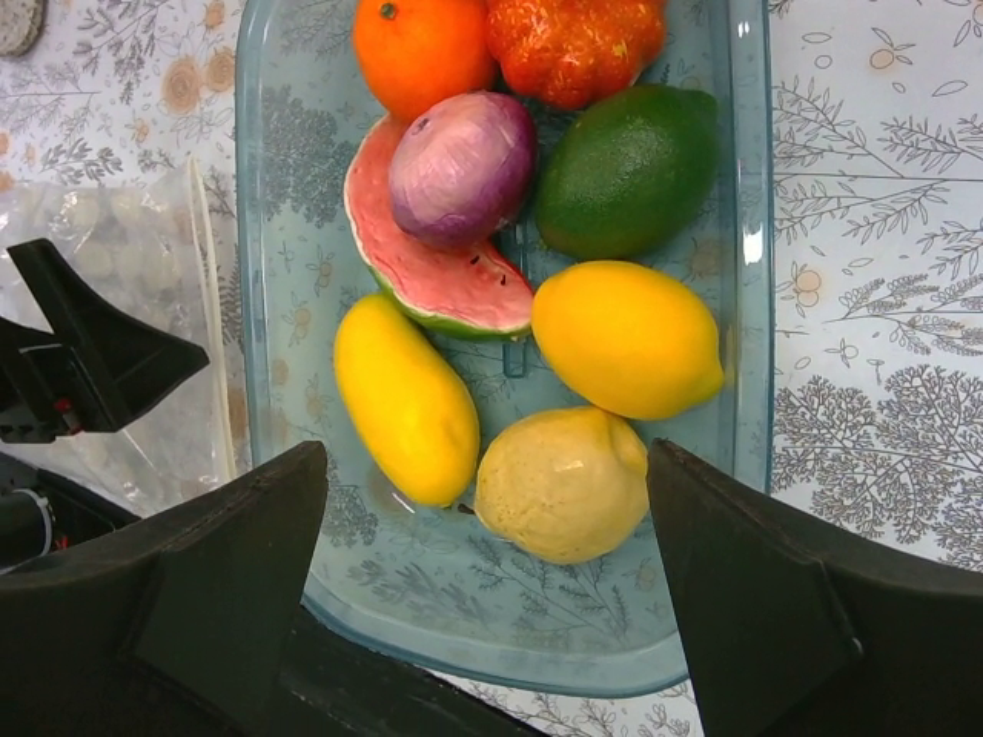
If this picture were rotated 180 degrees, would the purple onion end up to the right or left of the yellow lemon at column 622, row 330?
Right.
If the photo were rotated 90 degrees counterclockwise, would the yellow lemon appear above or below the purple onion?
Above.
